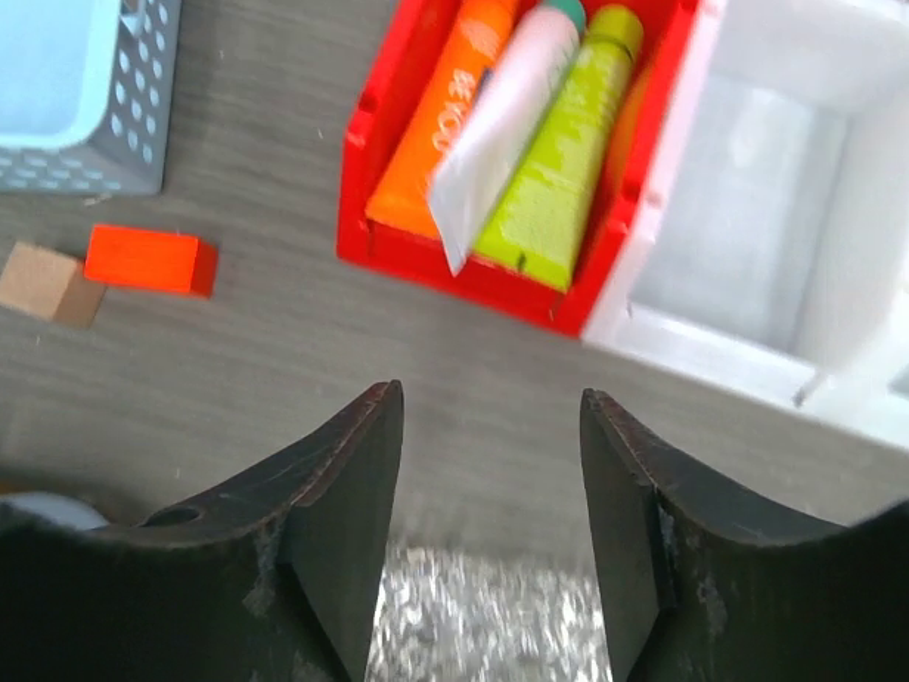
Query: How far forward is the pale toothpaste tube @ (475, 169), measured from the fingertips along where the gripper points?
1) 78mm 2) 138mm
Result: 2) 138mm
